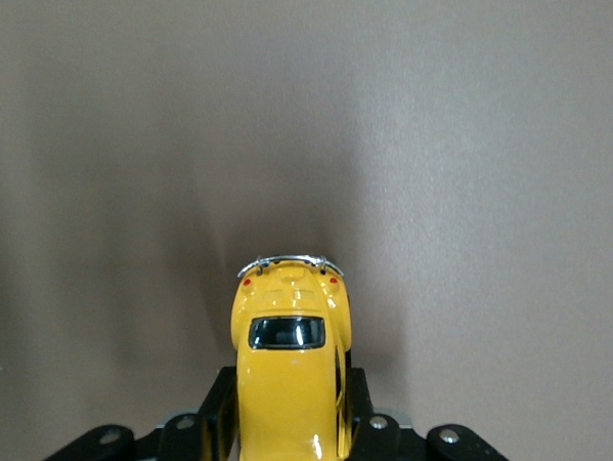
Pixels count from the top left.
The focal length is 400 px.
**Question:** Where in the image can you see the car?
**Answer:** (290, 337)

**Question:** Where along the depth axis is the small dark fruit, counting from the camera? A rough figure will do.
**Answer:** This photo doesn't show any small dark fruit.

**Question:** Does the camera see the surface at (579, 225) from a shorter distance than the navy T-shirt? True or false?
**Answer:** I can't tell, because I don't see any navy T-shirt.

